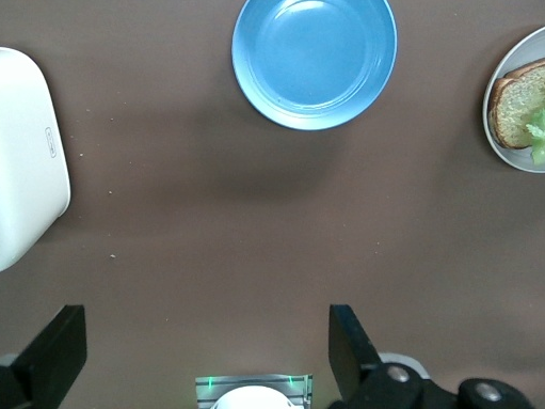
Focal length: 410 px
For a straight-on approach to the blue plate @ (x=315, y=34), shift the end effector 0.108m to the right and 0.182m up.
The remaining forward travel before the fingers are even with the blue plate @ (x=315, y=34) is 0.362m.
